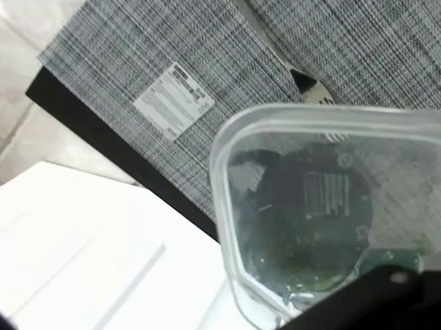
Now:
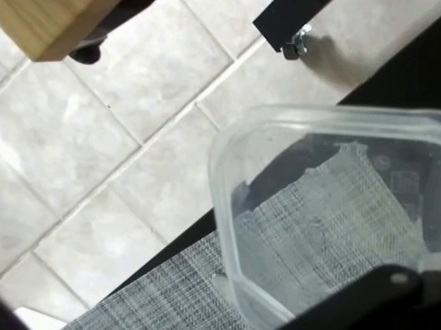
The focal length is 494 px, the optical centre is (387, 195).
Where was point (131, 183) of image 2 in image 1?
hidden
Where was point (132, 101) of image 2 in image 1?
out of view
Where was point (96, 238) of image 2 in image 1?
hidden
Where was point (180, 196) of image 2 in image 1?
hidden
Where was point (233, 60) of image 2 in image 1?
out of view
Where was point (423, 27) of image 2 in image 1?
out of view
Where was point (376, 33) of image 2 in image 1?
out of view
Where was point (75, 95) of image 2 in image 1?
out of view
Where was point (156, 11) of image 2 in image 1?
out of view
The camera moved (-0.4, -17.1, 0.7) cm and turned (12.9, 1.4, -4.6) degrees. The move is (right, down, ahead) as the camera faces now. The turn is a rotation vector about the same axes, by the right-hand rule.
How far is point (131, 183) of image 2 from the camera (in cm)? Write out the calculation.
Same point in image 1: hidden, so can't triangulate
Estimated depth ≈ 121.4 cm
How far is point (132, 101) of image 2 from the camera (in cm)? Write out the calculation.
Same point in image 1: out of view, so can't triangulate
Estimated depth ≈ 114.4 cm
